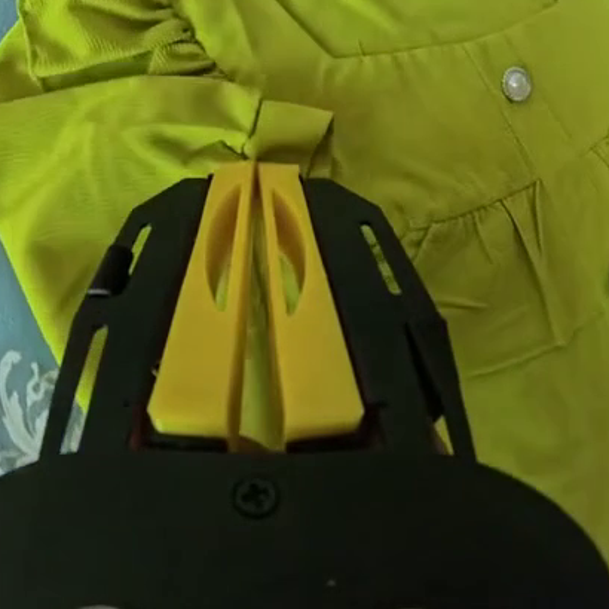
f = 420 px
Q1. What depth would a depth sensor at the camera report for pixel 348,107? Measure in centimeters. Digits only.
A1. 27.1

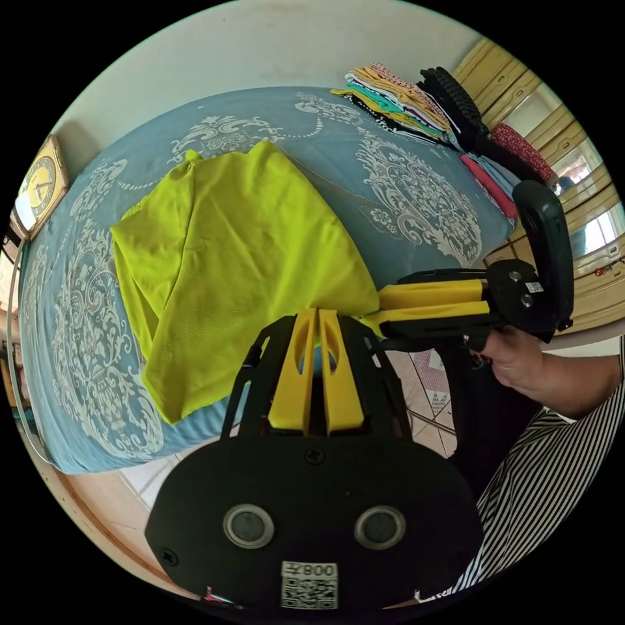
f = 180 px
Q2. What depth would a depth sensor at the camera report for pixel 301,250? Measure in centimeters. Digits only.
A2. 29.8

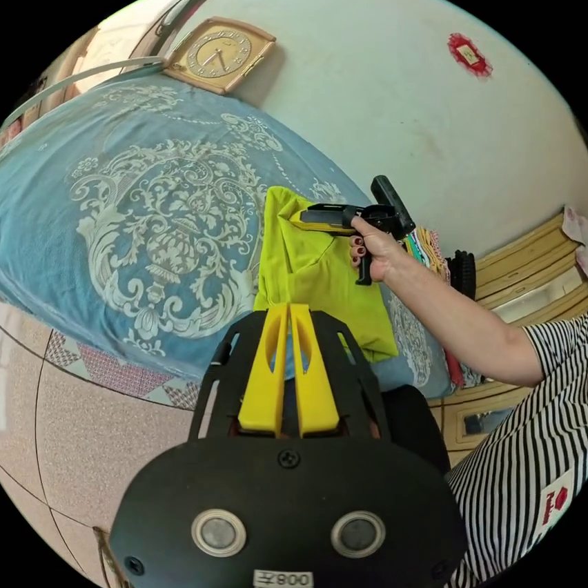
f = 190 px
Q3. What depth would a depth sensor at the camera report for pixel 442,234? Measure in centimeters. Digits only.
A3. 157.3

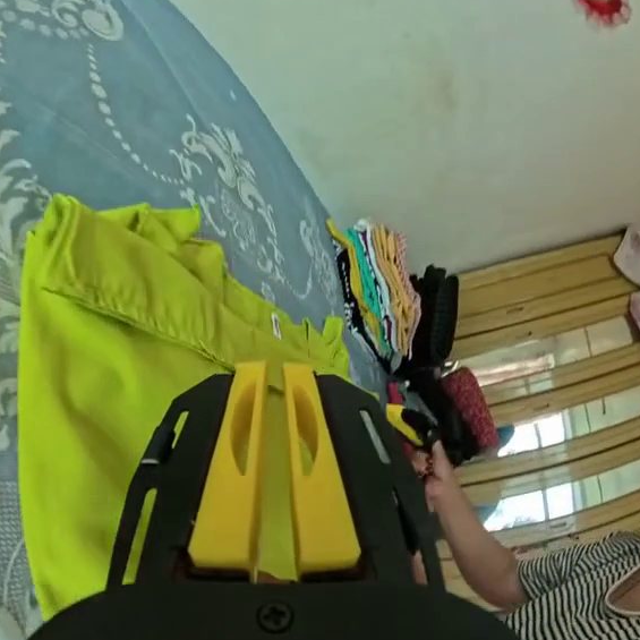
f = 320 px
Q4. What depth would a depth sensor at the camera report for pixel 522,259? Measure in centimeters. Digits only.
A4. 220.0

